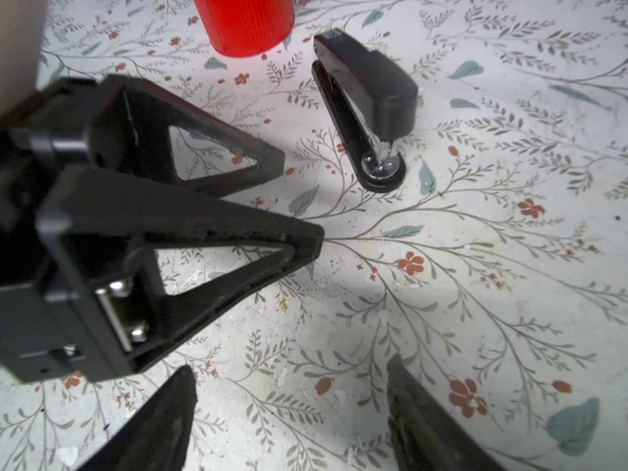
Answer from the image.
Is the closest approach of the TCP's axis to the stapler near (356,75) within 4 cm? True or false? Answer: false
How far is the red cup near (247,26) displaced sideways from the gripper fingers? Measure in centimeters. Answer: left: 4.0
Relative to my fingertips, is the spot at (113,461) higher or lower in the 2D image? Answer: lower
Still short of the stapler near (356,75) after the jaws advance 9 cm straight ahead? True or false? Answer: true
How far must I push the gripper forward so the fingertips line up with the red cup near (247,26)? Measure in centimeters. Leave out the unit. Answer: 25.8
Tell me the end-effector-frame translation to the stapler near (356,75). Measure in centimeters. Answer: right: 4.5, up: 9.3 and forward: 13.3
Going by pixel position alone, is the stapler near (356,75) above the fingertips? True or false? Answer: true
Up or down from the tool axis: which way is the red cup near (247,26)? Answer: up
